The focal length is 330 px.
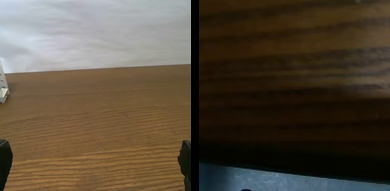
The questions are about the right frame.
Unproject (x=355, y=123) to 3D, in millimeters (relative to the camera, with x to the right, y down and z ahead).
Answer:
(26, 12, 159)

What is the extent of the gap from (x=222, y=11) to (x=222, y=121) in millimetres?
51

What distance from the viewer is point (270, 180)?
152mm

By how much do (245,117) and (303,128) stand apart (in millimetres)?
27

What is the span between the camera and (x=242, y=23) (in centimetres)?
14.6

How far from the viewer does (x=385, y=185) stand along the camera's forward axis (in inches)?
6.31

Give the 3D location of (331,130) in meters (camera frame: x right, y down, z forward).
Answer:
(0.016, 0.016, 0.158)

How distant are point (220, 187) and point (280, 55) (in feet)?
0.217

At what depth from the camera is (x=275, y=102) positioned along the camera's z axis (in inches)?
6.04

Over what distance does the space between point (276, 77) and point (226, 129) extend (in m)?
0.034

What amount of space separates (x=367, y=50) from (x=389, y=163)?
0.170 ft

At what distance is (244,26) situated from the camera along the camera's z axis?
14.6 centimetres

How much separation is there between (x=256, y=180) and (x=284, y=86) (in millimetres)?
44

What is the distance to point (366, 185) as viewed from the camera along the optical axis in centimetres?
16.0

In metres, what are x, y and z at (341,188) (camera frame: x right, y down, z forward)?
(0.020, 0.042, 0.159)

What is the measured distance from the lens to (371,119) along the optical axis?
0.521ft

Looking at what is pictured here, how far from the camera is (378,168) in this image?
0.159 meters

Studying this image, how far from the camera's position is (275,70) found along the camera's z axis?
15.1cm
